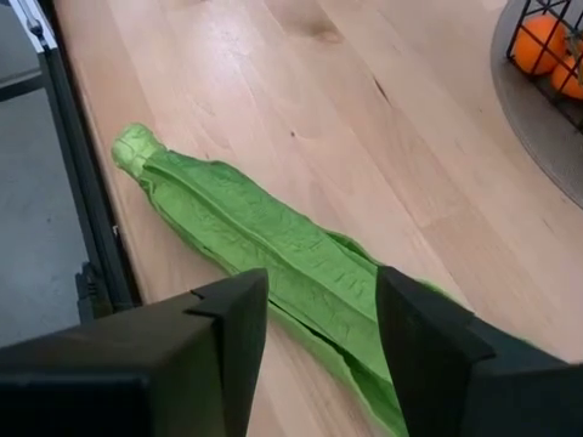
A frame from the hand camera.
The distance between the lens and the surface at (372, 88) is 13.4 inches.
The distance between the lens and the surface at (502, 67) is 13.6 inches.
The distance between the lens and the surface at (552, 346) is 9.6 inches.
